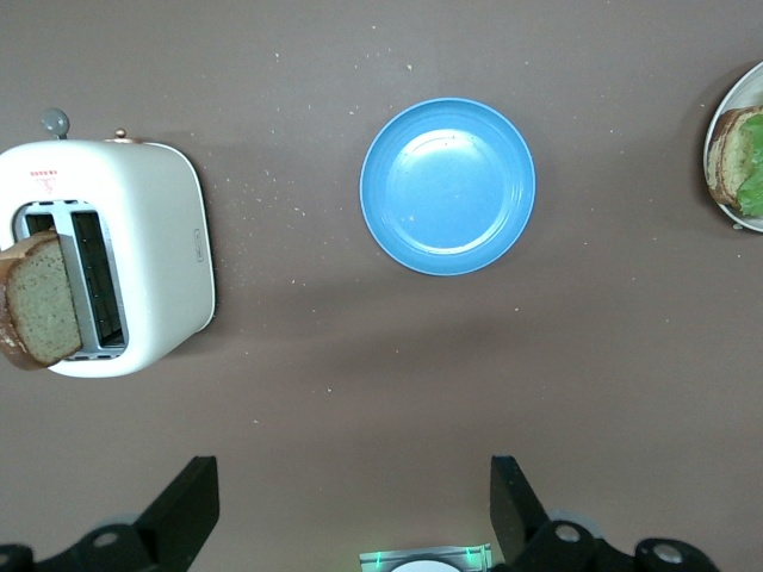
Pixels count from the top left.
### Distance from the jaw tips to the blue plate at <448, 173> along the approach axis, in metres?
0.39

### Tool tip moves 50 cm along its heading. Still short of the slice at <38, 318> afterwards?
No.

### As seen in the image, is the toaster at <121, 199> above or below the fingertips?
Above.

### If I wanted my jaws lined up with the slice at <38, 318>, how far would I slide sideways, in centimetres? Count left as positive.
+28

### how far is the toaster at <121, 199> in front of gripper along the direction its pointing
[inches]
10

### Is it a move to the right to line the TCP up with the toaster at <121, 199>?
No.

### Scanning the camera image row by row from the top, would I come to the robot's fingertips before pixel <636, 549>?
Yes.

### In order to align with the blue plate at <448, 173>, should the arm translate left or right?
right

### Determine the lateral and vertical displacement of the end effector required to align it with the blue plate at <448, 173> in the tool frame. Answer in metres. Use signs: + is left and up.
(-0.08, +0.17)

